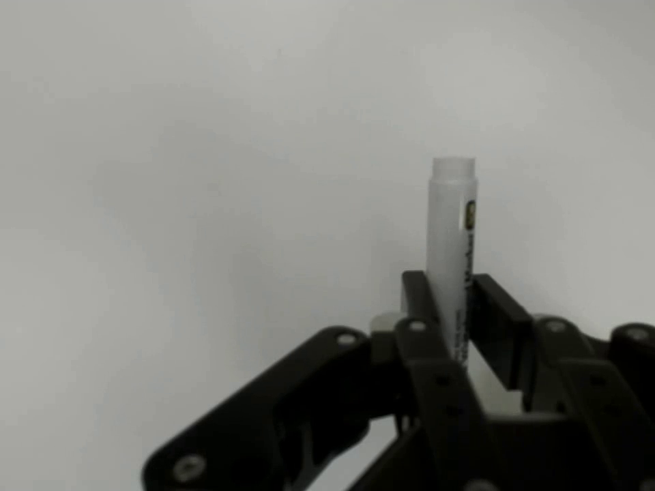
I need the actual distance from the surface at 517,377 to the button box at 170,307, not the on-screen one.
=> Button box not visible.
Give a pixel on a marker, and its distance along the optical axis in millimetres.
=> 451,225, 158 millimetres
